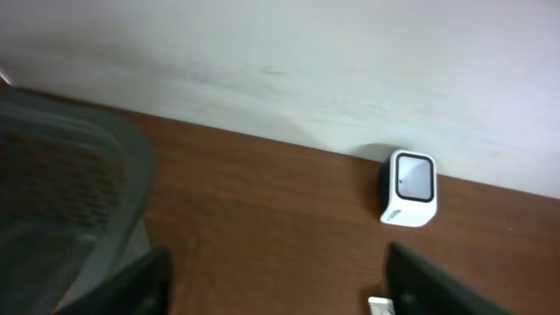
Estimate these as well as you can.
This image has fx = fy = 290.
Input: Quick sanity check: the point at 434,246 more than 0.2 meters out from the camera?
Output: yep
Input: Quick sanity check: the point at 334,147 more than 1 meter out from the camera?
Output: nope
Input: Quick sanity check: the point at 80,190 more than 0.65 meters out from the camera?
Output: nope
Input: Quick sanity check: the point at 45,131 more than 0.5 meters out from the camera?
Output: nope
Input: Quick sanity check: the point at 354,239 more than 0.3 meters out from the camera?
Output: yep
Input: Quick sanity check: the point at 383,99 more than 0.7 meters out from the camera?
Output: nope
